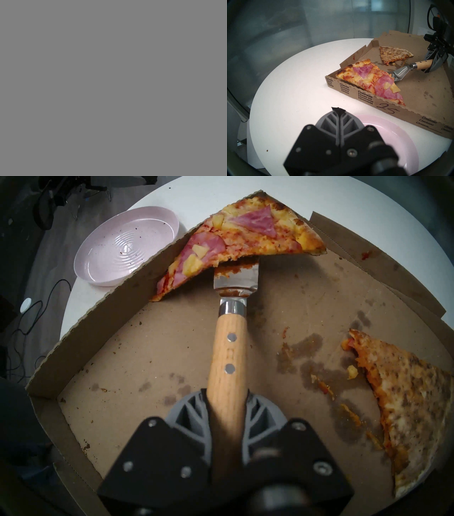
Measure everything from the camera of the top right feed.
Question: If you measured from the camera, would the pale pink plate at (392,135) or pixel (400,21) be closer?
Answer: The pale pink plate at (392,135), it seems.

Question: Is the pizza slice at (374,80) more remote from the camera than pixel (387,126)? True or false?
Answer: true

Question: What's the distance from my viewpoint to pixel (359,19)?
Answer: I'd estimate 82.7 centimetres.

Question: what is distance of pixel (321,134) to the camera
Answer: Estimated at 7.0 centimetres.

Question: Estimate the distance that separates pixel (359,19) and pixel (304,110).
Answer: Roughly 103.1 centimetres.

